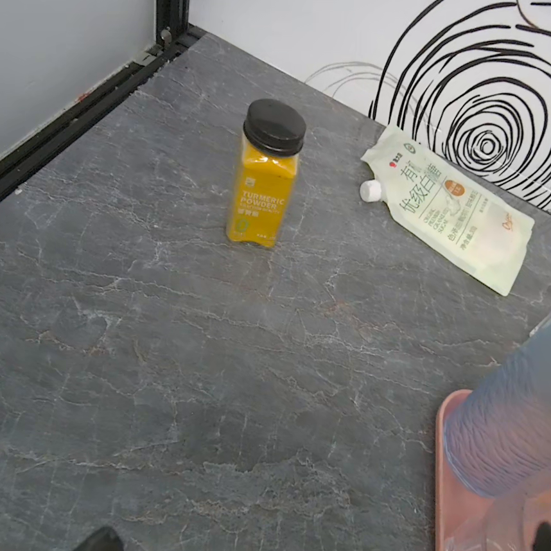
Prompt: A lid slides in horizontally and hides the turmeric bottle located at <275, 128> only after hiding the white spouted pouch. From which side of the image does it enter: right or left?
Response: Right.

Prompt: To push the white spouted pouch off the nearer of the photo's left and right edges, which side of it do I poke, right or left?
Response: Left.

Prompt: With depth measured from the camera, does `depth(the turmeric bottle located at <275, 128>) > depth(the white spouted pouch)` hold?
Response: No.

